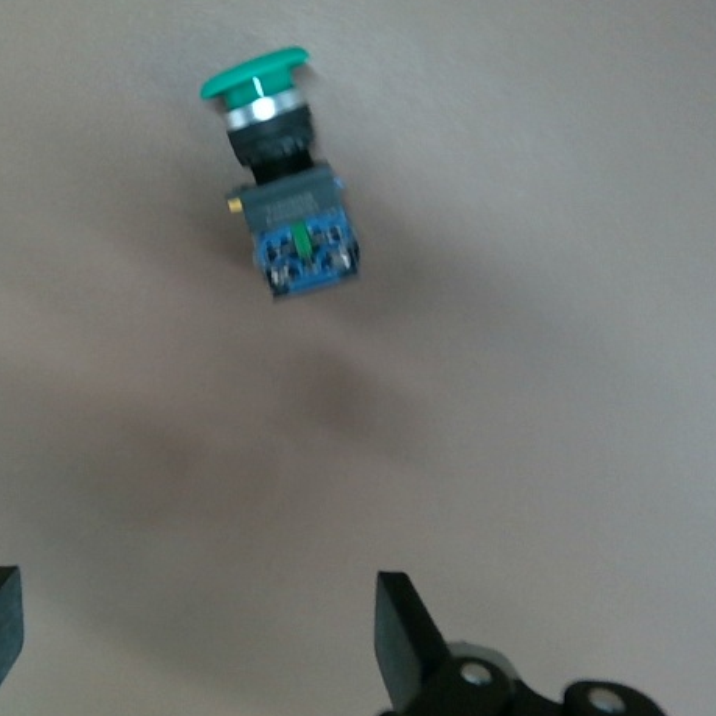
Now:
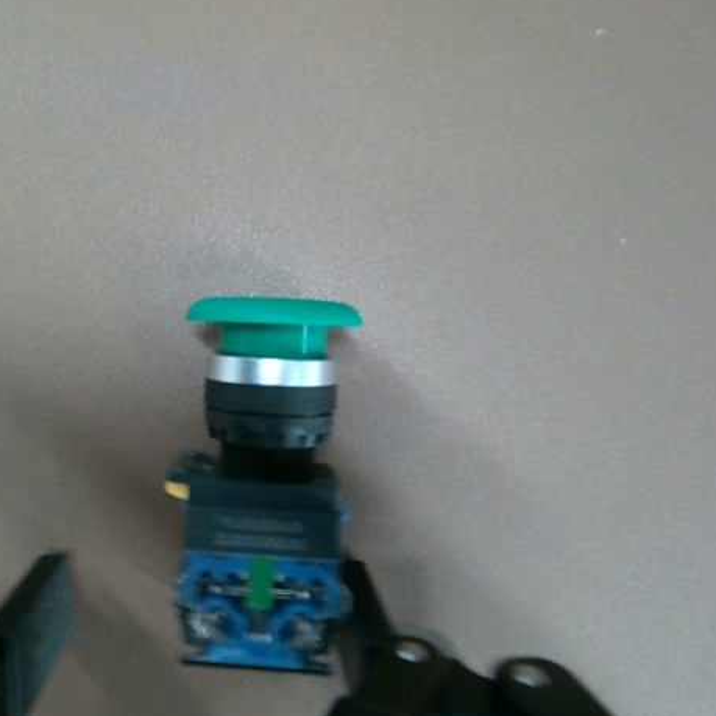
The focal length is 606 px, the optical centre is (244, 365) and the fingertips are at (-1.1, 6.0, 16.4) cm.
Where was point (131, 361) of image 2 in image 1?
[166, 128]
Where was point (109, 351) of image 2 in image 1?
[150, 125]
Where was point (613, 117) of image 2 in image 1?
out of view
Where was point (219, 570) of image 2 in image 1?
[275, 239]
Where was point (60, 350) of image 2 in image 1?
[118, 133]
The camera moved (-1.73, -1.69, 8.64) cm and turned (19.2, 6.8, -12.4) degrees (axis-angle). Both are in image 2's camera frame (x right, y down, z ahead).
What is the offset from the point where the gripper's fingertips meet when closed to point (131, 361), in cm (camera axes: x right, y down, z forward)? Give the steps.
In image 1: (166, 128)
Lens distortion: small
Without the rotation = (166, 128) rotated by (-19.2, -6.8, 12.4) degrees = (129, 321)
Shift in y = 321 − 361 = -40 px
Pixels from centre = 321 − 365 = -44 px
Depth = (focal length × move down − pixels from centre × move ahead) / shift = (606 × (-1.69) − (-44) × 8.64) / (-40) = (-1024.14 − (-380.16)) / (-40) = -643.98 / (-40) = 16.1 cm
Right of the camera = (x − centre x) × depth / focal length = (131 − 244) × 16.1 / 606 = -3.0 cm
Down from the camera = (y − centre y) × depth / focal length = (361 − 365) × 16.1 / 606 = -0.1 cm
From the fingertips = (right, down, depth) − fingertips = (-3.0, -0.1, 16.1) − (-1.1, 6.0, 16.4) = (-1.9, -6.1, -0.3) cm
Between the fingers? no
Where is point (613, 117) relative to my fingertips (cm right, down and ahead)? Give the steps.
In image 1: out of view, so can't triangulate
Depth ≈ 14.8 cm
Right of the camera ≈ 9.2 cm
Down from the camera ≈ -6.1 cm
From the fingertips = (right, down, depth) − fingertips = (9.2, -6.1, 14.8) − (-1.1, 6.0, 16.4) = (10.3, -12.1, -1.6) cm
Between the fingers? no
